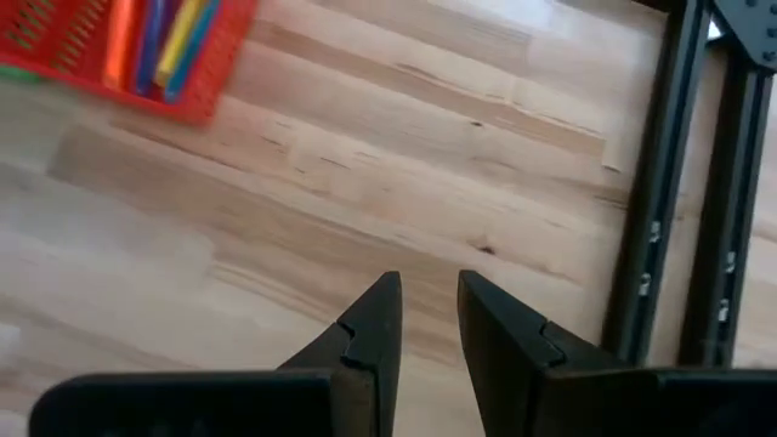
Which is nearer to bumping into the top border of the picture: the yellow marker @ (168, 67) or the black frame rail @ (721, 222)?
the yellow marker
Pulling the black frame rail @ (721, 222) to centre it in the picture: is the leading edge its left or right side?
left
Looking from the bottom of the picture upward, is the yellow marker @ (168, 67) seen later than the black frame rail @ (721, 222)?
yes
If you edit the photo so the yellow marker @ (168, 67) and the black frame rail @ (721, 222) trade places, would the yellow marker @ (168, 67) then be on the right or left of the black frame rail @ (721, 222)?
right
